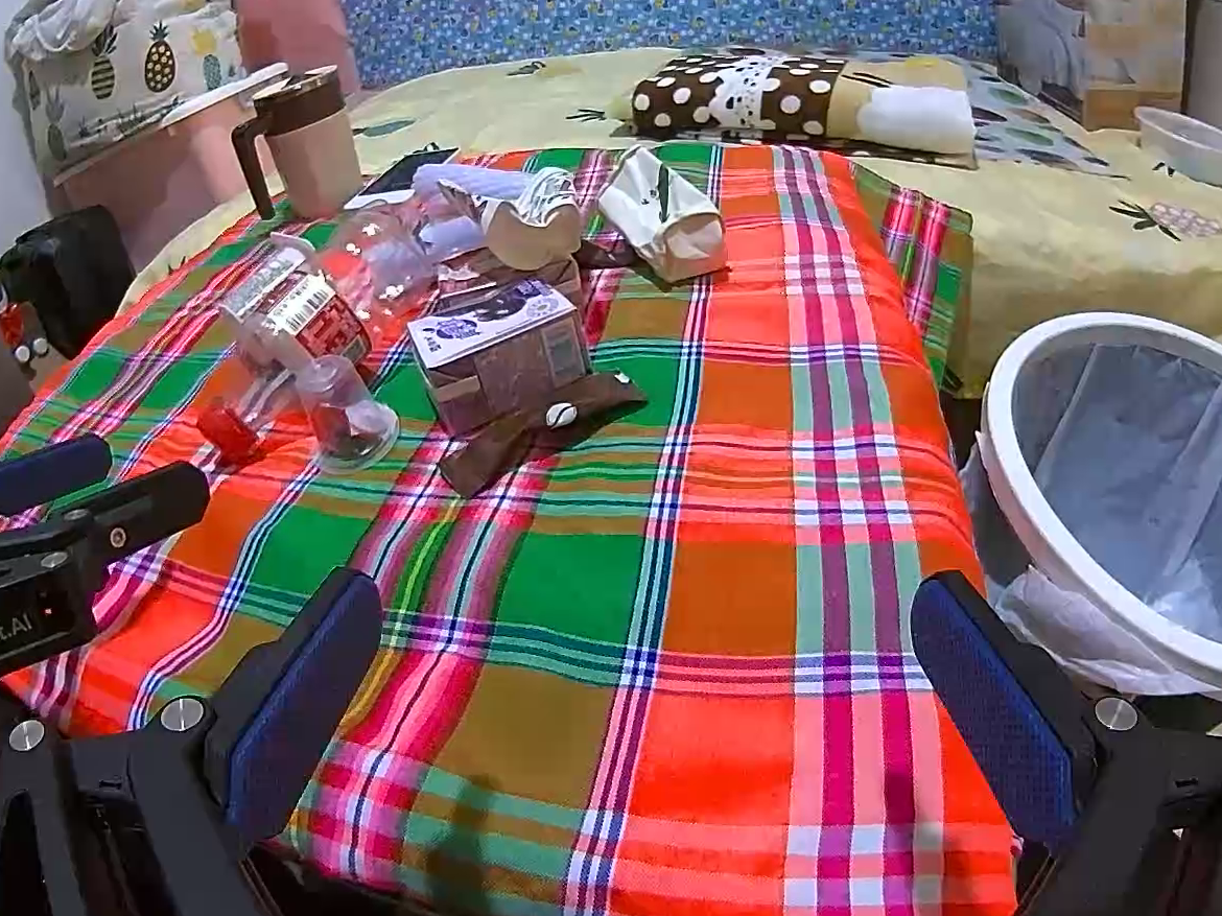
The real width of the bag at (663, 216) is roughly 48 millimeters.
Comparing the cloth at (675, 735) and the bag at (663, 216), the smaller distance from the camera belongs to the cloth.
